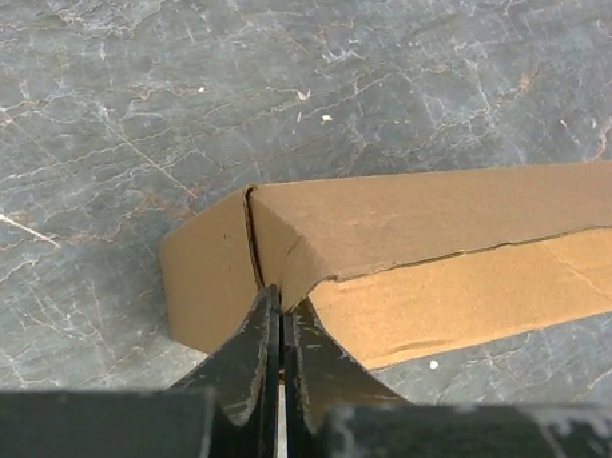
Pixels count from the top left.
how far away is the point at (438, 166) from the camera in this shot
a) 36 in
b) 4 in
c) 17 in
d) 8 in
c)
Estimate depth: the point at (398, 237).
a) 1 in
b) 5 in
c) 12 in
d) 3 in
b)
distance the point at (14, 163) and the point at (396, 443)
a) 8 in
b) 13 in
b)
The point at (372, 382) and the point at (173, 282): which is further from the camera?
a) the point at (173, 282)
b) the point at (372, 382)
a)
